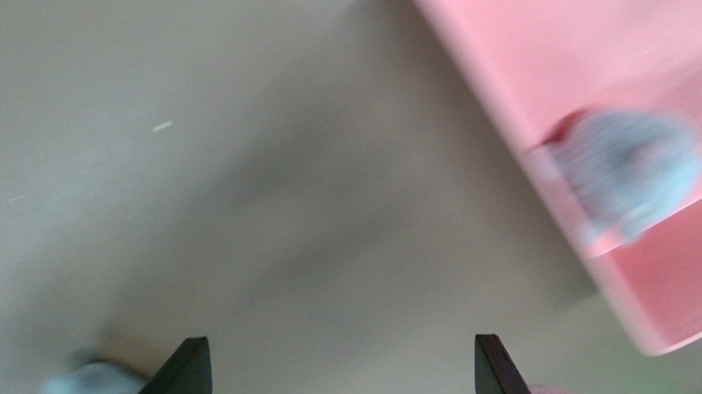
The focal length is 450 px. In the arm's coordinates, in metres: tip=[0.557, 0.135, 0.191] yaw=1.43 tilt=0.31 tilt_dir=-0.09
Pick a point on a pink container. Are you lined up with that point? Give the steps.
Pink container: at (569, 7)
Where the gripper would land: (351, 154)
Gap right in the image: about 0.152 m
Gap up in the image: about 0.102 m
Image right, in the arm's axes = (cos(yaw), sin(yaw)) = (cos(1.43), sin(1.43)) = (0.140, 0.990)
Image up, in the arm's axes = (-sin(yaw), cos(yaw)) = (-0.990, 0.140)
Move = gap right * image right + gap up * image up = 0.152 * (0.140, 0.990) + 0.102 * (-0.990, 0.140) = (-0.080, 0.165) m
Target = tip + move = (0.557, 0.135) + (-0.080, 0.165) = (0.477, 0.300) m
Distance to move = sqrt((-0.080)^2 + 0.165^2) = 0.183 m
Lined up (within 0.02 m)? 0.183 >= 0.02, so no
